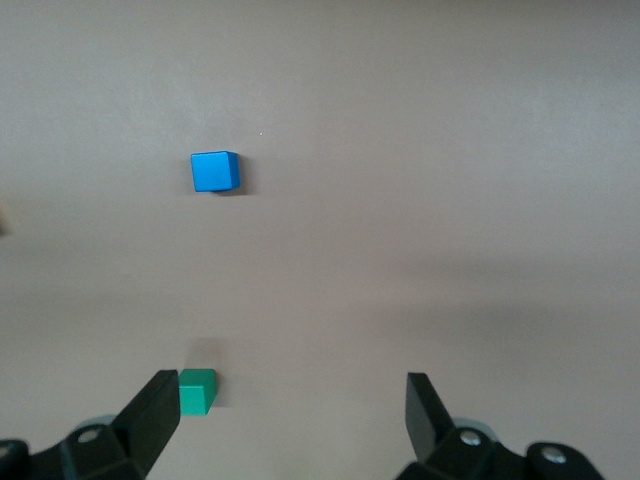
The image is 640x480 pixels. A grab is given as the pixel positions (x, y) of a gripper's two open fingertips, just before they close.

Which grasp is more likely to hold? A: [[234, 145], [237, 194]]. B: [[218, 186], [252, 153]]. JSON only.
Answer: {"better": "A", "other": "finger_hits_object"}

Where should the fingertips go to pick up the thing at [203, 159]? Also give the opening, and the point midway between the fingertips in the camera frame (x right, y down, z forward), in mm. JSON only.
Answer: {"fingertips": [[200, 195], [234, 144]], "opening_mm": 84, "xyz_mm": [-141, -96, 519]}

